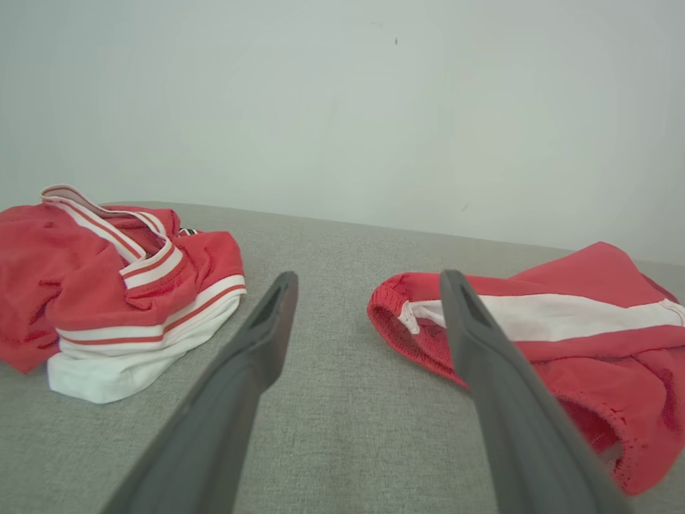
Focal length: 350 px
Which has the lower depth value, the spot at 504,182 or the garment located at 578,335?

the garment located at 578,335

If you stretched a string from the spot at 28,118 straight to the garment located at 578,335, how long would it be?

0.852 m

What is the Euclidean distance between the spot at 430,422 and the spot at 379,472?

0.047 m

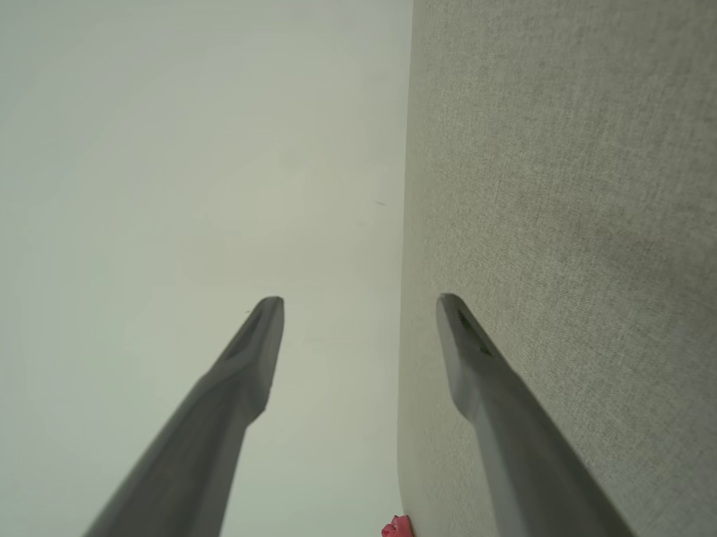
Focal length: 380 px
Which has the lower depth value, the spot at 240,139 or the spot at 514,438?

the spot at 514,438

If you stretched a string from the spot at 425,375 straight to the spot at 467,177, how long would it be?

0.200 m

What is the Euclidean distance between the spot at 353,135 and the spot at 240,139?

0.152 m

